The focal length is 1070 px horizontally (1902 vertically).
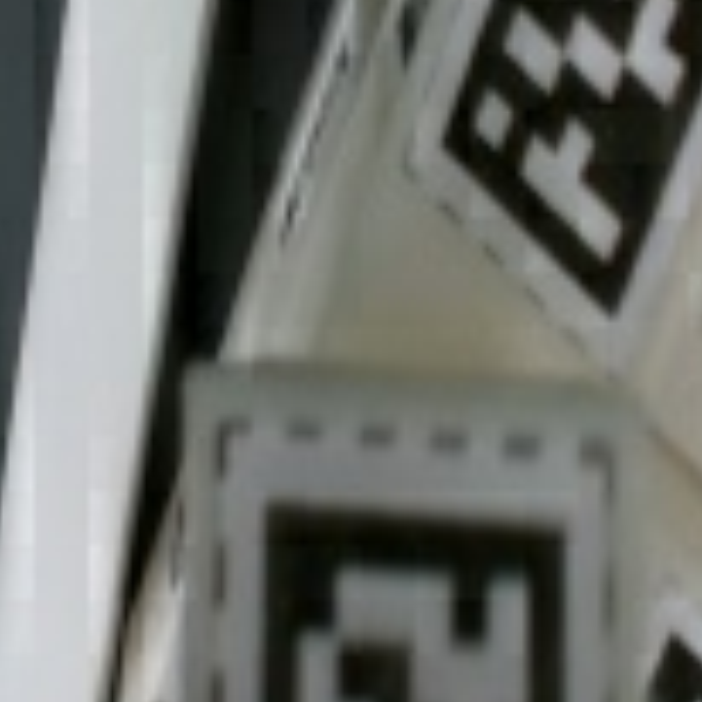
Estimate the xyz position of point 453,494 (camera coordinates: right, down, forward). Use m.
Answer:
(0.007, 0.005, 0.072)

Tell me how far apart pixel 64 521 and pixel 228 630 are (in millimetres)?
118

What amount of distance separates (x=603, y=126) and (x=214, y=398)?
0.145 ft

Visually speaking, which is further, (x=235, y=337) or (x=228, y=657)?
(x=235, y=337)

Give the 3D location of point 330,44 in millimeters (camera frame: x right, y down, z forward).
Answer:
(-4, -30, 188)

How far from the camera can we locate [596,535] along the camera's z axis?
74mm

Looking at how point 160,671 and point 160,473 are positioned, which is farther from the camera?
point 160,473

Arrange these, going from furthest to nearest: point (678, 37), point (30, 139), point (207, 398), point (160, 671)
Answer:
point (30, 139), point (160, 671), point (678, 37), point (207, 398)

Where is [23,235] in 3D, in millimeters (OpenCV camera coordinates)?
(-62, -12, 206)

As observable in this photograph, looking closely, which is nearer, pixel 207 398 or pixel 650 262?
pixel 207 398

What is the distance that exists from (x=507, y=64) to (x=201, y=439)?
0.040 metres

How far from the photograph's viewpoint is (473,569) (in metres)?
0.072

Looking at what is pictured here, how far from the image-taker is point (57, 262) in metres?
0.175

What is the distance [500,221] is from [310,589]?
3.7 centimetres

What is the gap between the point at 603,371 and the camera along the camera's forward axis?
0.104 m

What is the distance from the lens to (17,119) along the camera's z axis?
0.202 metres

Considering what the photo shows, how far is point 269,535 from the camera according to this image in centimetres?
7.3

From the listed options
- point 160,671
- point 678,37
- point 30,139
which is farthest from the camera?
point 30,139

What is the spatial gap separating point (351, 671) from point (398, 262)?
0.034 meters

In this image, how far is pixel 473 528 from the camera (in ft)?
0.237

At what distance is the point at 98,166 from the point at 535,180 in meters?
0.092

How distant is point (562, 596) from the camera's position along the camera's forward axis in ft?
0.240

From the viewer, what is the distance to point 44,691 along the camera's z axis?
0.191 m
